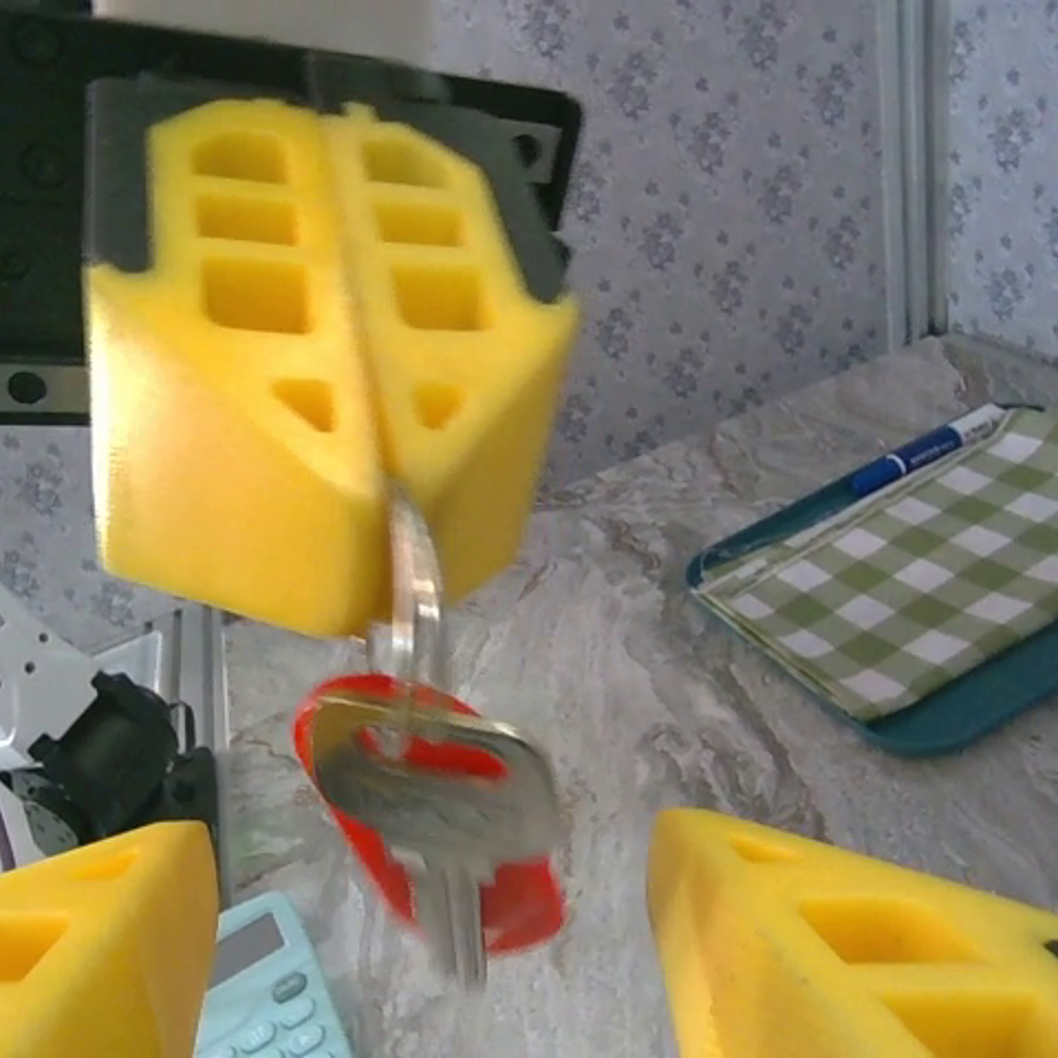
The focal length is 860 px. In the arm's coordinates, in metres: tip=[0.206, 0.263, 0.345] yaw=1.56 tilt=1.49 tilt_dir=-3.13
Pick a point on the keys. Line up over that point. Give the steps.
Keys: at (452, 805)
Where the gripper would land: (431, 855)
Error right in the picture ≈ 0.006 m
Error up in the picture ≈ -0.005 m (measured parallel to the ground, though from here the point appears above the landing spot)
Picture right, in the arm's axes = (cos(yaw), sin(yaw)) = (cos(1.56), sin(1.56)) = (0.011, 1.000)
Picture up, in the arm's axes = (-sin(yaw), cos(yaw)) = (-1.000, 0.011)
Move = error right * picture right + error up * picture up = 0.006 * (0.011, 1.000) + (-0.005) * (-1.000, 0.011) = (0.005, 0.006) m
Goal = tip + move = (0.206, 0.263) + (0.005, 0.006) = (0.211, 0.269) m
Length of the move = sqrt(0.005^2 + 0.006^2) = 0.008 m
Already lined up (within 0.02 m)? 0.008 < 0.02, so yes
